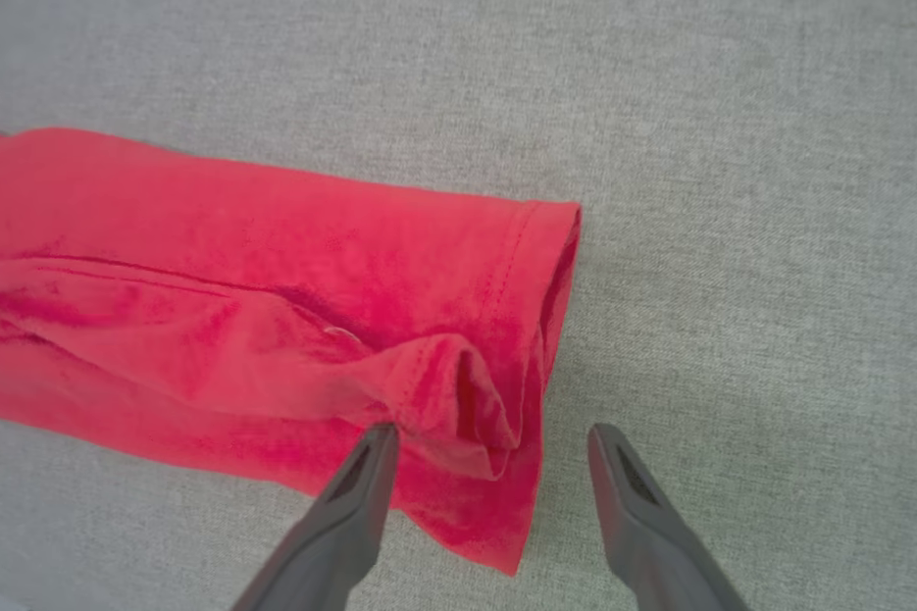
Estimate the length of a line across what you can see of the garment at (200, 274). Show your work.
Actual size ≈ 11.5 cm
Edge pixels: (169, 464), (220, 160)
Apparent size = √((220 − 169)² + (464 − 160)²) = 308 px
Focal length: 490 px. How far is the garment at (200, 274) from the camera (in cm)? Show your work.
Depth = focal length × actual size / apparent size = 490 × 11.5 / 308 = 18.3 cm
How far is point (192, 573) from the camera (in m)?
0.19
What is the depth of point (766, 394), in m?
0.15
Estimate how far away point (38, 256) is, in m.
0.18
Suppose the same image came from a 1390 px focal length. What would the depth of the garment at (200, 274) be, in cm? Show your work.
Depth = focal length × actual size / apparent size = 1390 × 11.5 / 308 = 51.9 cm
